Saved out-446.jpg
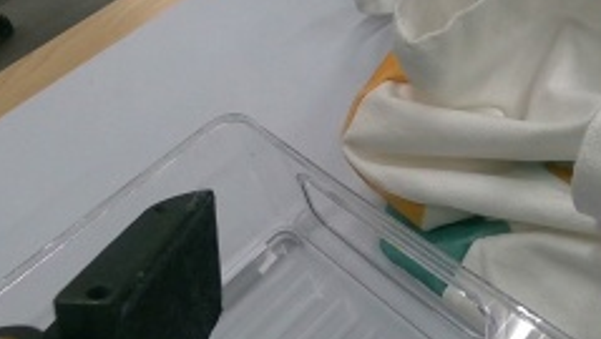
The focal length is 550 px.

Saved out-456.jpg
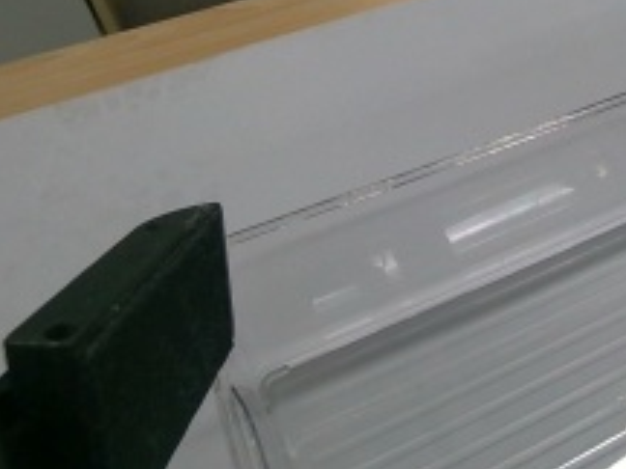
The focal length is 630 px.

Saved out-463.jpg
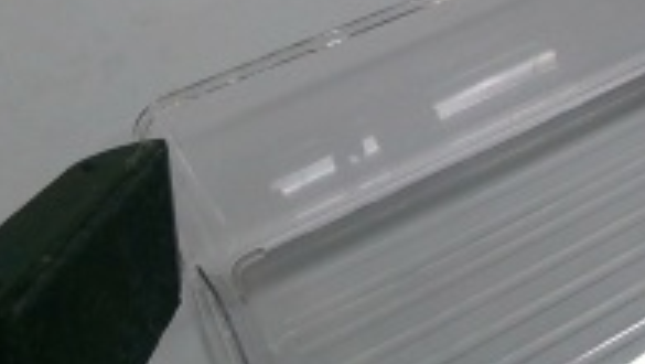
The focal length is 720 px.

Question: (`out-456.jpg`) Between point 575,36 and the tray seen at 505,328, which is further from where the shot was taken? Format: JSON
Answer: {"estimate": "point 575,36"}

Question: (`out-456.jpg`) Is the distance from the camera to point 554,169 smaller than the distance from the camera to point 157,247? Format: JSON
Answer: {"estimate": false}

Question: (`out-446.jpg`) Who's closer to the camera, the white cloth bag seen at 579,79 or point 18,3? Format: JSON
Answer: {"estimate": "white cloth bag seen at 579,79"}

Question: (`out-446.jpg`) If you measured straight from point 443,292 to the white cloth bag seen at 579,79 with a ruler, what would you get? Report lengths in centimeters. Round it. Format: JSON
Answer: {"estimate_cm": 10}

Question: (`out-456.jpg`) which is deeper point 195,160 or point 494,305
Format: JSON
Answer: {"estimate": "point 195,160"}

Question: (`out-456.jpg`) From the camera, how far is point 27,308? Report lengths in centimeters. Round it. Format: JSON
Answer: {"estimate_cm": 29}

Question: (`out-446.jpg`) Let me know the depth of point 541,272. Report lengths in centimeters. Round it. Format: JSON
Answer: {"estimate_cm": 19}

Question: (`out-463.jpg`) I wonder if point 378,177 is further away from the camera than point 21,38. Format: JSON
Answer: {"estimate": false}

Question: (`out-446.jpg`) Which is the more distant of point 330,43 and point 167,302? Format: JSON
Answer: {"estimate": "point 330,43"}

